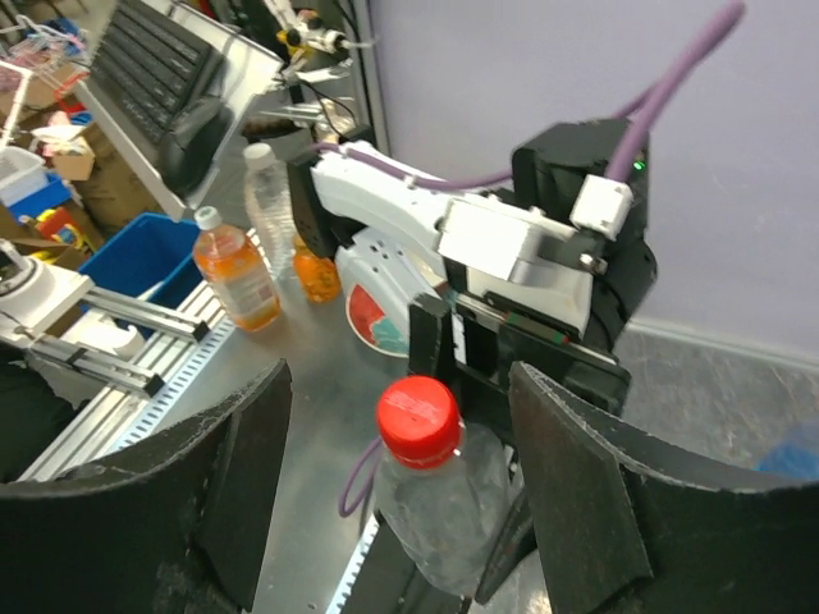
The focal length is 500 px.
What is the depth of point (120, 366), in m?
0.743
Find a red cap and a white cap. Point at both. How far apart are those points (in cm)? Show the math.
Red cap: at (419, 418), depth ≈ 17.6 cm
White cap: at (260, 156), depth ≈ 70.7 cm
Difference in the image plane ≈ 33.0 cm
Depth difference = 70.7 − 17.6 = 53.1 cm
Straight-line distance = √(difference in the image plane² + depth difference²) = √(33.0² + 53.1²) = 62.5 cm
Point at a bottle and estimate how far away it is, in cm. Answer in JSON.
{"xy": [442, 479], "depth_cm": 19.3}
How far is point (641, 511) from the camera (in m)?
0.067
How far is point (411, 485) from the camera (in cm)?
19.4
